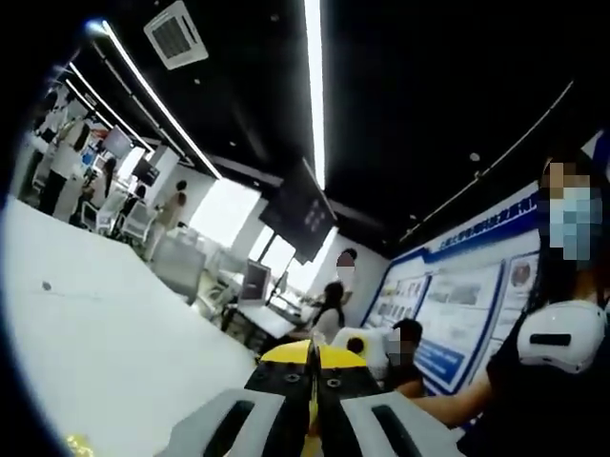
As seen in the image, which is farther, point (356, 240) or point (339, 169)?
point (356, 240)

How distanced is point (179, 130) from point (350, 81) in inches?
144.77

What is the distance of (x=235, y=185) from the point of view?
528.5 cm

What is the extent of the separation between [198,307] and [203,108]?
3235 mm

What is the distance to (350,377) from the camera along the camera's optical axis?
70 mm

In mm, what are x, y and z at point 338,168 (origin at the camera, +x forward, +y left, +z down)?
(2971, -365, -1250)

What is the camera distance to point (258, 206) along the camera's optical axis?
16.915 feet

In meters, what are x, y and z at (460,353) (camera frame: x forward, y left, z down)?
(1.070, -1.091, 0.786)

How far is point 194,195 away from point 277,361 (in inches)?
252.40

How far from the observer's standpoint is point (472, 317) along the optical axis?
1177 millimetres

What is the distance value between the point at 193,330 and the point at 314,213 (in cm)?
83.5

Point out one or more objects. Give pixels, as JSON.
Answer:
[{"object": "broad white table", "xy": [114, 352]}]

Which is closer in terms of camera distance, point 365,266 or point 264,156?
point 264,156

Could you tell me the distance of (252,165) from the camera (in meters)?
4.084

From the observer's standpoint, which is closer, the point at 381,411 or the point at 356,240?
the point at 381,411

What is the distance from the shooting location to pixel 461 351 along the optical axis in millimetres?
1073

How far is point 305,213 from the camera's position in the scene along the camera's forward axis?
1041 millimetres

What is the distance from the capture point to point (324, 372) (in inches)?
2.94
